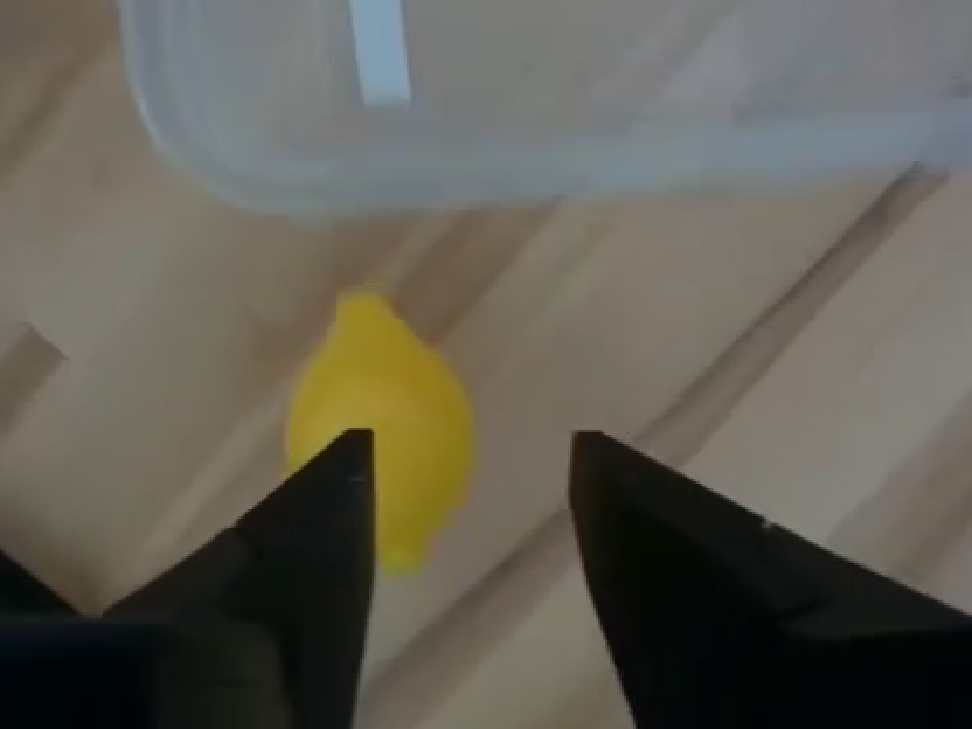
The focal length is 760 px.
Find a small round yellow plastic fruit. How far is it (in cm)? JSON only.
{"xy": [379, 386], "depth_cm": 17.3}
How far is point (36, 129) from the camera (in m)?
0.19
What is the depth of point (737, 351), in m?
0.20
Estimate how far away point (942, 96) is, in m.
0.19
